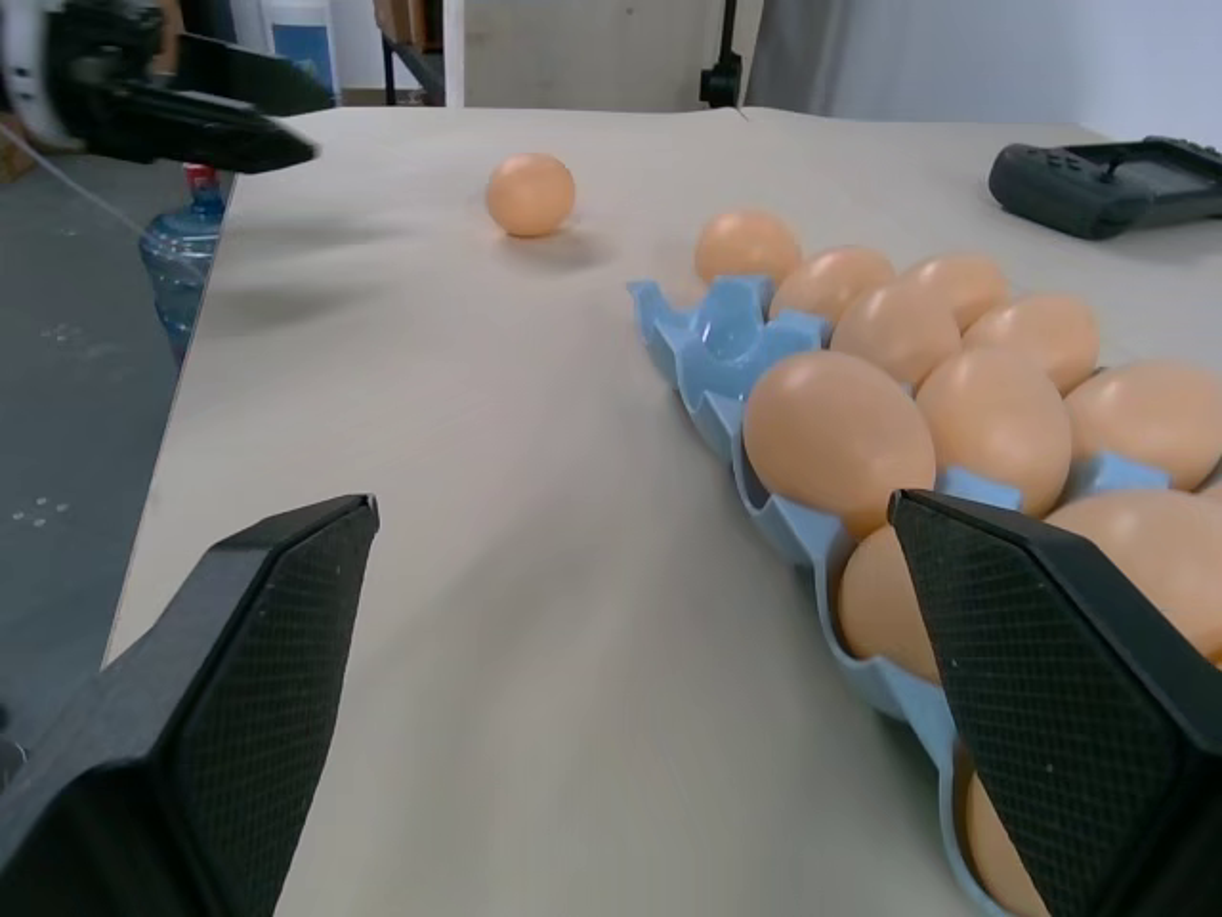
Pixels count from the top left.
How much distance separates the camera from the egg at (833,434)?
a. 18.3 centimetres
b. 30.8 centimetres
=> a. 18.3 centimetres
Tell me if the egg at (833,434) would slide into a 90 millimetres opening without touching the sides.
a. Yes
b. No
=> a. Yes
